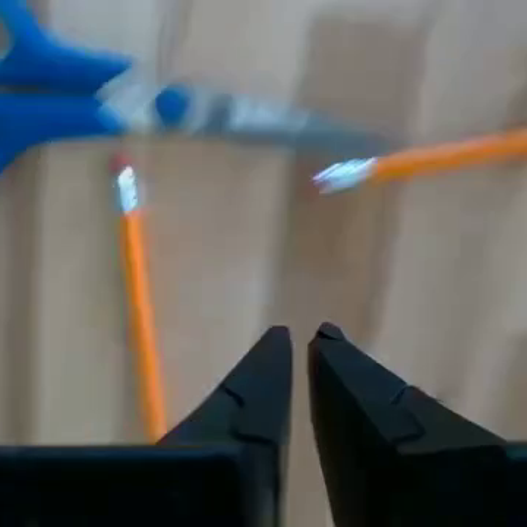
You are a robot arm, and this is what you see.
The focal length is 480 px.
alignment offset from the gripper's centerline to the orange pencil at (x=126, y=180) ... Left: 59 millimetres; up: 24 millimetres.
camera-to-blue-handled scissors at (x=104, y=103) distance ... 164 millimetres.
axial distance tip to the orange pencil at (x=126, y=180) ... 78 millimetres.
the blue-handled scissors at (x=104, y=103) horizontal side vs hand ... Left.
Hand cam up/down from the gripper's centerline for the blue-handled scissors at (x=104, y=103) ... Up.
